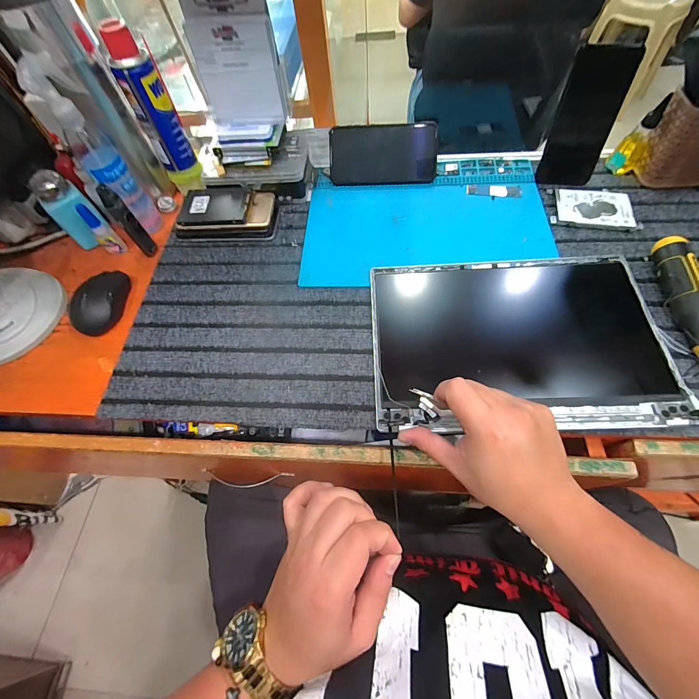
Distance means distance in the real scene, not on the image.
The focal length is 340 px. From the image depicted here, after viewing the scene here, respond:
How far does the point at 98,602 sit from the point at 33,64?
4.217 ft

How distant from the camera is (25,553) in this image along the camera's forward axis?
1059 millimetres

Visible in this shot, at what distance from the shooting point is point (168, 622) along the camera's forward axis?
959mm

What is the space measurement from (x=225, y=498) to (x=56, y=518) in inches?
38.11

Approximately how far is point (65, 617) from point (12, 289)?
1.07 meters

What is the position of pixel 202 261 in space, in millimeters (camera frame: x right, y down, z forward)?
(-213, -127, 499)

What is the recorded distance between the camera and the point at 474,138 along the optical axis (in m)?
0.58

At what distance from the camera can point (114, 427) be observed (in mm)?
530

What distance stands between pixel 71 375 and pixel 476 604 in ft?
1.73

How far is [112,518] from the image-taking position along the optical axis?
3.616 ft

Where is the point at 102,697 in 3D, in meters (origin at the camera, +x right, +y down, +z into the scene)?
(-0.639, 0.901, 0.890)

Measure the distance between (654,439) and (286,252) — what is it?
1.588 ft

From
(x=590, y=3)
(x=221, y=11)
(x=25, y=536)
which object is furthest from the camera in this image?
(x=25, y=536)

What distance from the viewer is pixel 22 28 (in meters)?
0.36

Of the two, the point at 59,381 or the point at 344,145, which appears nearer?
the point at 59,381

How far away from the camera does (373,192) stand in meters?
0.54

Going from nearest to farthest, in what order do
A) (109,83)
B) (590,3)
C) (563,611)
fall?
(563,611) → (109,83) → (590,3)

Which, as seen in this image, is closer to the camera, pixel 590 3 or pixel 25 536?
pixel 590 3

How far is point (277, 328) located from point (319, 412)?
12.6 cm

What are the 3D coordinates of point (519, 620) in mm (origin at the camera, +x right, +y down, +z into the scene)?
(153, 244, 310)

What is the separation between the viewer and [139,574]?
1.03 m

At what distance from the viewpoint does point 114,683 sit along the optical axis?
0.90 metres

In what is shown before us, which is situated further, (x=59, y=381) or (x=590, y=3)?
(x=590, y=3)
